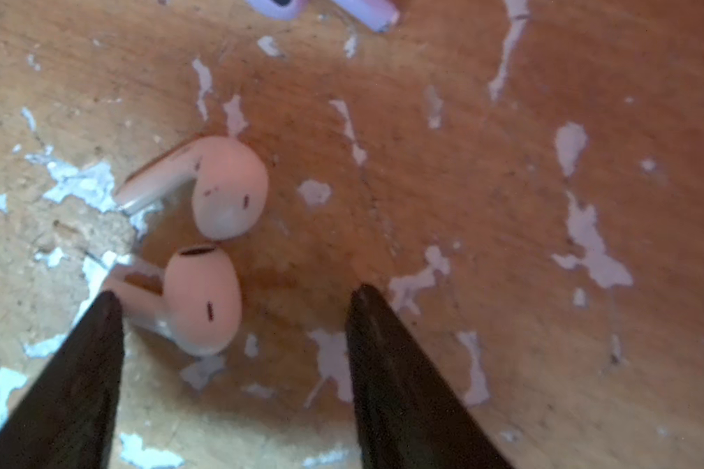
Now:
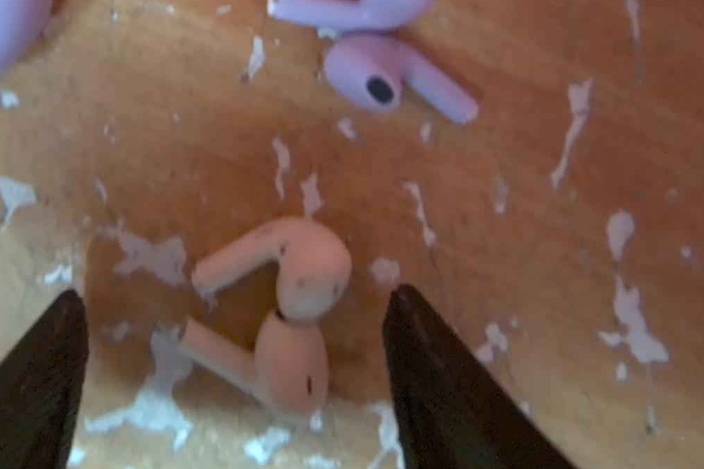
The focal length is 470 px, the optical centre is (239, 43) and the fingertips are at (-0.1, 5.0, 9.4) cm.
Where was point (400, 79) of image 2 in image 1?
out of view
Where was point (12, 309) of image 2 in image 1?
out of view
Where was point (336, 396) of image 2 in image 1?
[269, 322]
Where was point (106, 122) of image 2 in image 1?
[30, 51]
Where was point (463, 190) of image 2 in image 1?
[393, 105]
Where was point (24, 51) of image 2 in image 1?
out of view
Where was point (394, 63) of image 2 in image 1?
out of view
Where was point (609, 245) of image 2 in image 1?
[558, 159]
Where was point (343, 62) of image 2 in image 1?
out of view
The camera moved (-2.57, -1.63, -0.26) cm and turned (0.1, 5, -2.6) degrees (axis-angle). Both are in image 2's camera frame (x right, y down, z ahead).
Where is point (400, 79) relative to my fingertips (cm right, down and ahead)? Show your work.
In image 1: out of view, so can't triangulate
Estimated depth ≈ 8.9 cm
Right of the camera = (x - centre x) · depth / focal length = (400 - 239) · 8.9 / 470 = 3.0 cm
Down from the camera = (y - centre y) · depth / focal length = (79 - 43) · 8.9 / 470 = 0.7 cm
Offset = (right, down, depth) - fingertips = (3.0, 0.7, 8.9) - (-0.1, 5.0, 9.4) = (3.1, -4.3, -0.5) cm
Would the fingertips close on that exact spot? no
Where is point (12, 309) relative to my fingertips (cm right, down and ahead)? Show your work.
In image 1: out of view, so can't triangulate
Estimated depth ≈ 10.2 cm
Right of the camera ≈ -4.9 cm
Down from the camera ≈ 5.4 cm
Offset = (right, down, depth) - fingertips = (-4.9, 5.4, 10.2) - (-0.1, 5.0, 9.4) = (-4.8, 0.4, 0.8) cm
Would the fingertips close on that exact spot? maybe
